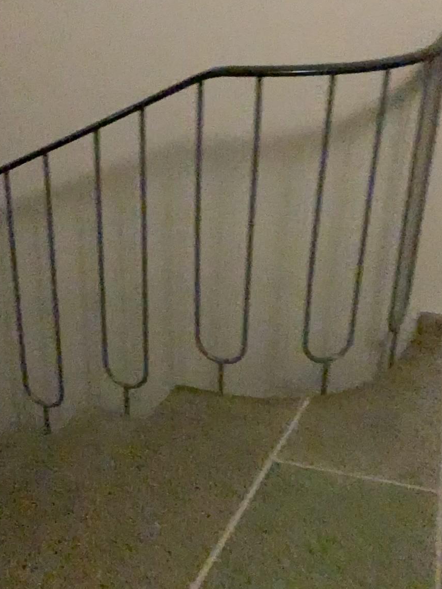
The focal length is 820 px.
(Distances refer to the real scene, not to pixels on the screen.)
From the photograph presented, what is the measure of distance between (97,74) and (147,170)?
1.16ft

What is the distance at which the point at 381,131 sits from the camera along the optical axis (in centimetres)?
227

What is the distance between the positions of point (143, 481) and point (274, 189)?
945 mm

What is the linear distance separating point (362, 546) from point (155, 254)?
3.68 ft

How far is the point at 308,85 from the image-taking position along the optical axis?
228cm

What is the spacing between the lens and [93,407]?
2711mm

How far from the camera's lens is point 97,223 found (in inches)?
93.8

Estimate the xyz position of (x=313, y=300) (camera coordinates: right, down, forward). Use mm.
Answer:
(270, 18, 2399)

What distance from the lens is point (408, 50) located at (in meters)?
2.14

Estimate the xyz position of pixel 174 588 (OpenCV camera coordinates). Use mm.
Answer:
(-95, 600, 1689)

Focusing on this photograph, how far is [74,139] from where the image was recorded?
2362mm

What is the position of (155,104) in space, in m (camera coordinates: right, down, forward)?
(-0.19, -0.55, 2.33)

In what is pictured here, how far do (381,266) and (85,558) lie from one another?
3.89ft

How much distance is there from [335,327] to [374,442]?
1.48 ft

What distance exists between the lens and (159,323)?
2.59 m

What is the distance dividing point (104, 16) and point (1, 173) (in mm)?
564

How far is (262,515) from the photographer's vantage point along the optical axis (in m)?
1.87

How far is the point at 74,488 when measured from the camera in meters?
2.05
